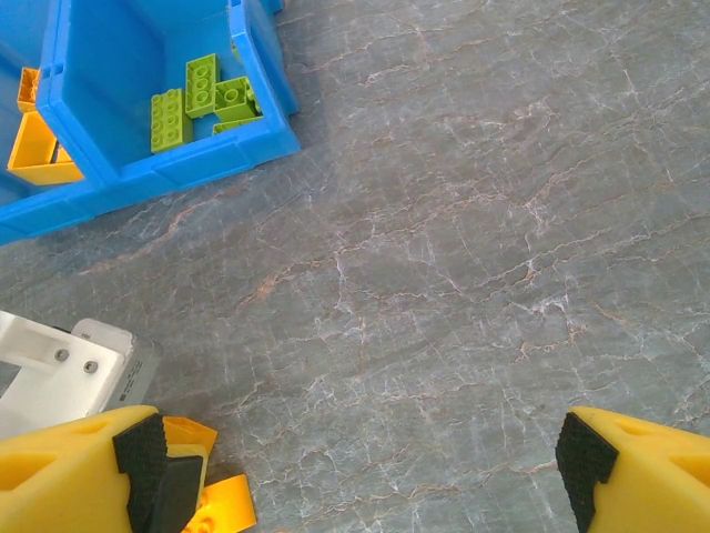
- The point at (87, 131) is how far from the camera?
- 0.316 metres
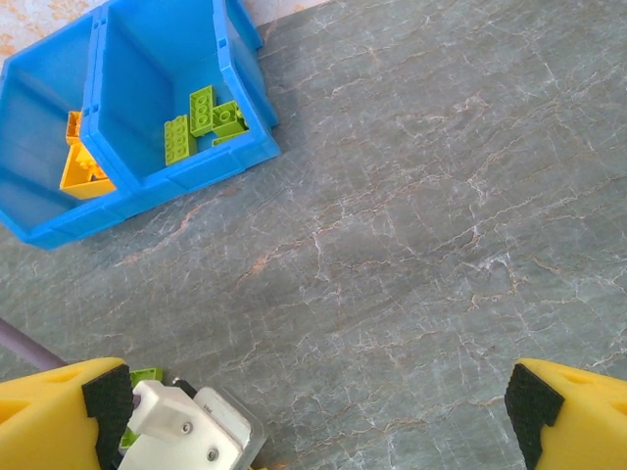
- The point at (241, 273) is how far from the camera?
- 0.372 metres
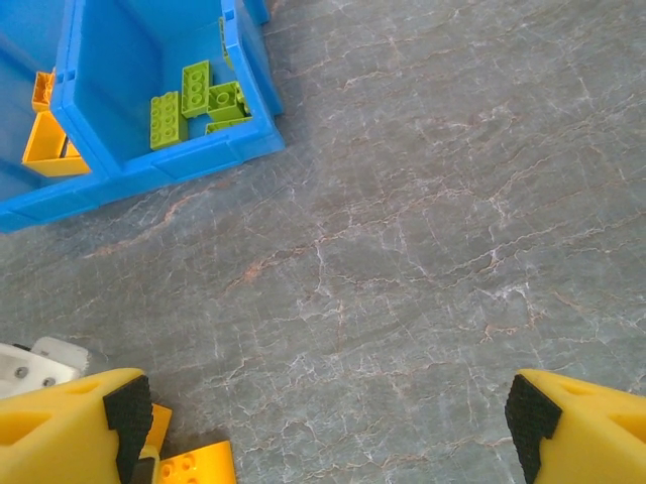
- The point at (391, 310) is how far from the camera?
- 0.301 metres
